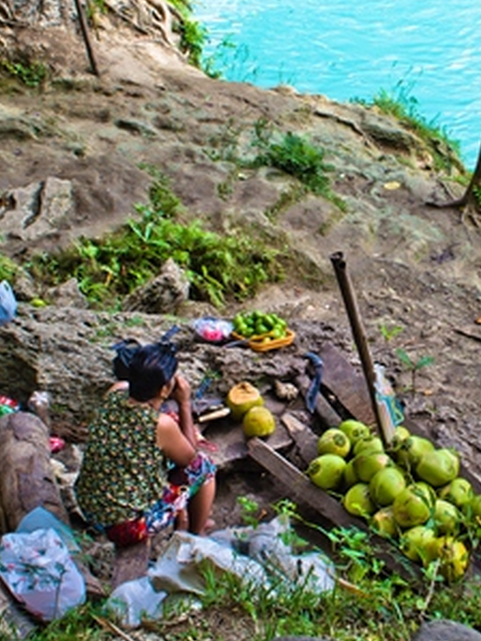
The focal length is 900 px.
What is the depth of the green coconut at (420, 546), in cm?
328.1
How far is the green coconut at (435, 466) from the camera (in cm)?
365.8
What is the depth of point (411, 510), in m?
3.402
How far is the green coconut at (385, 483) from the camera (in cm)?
354.3
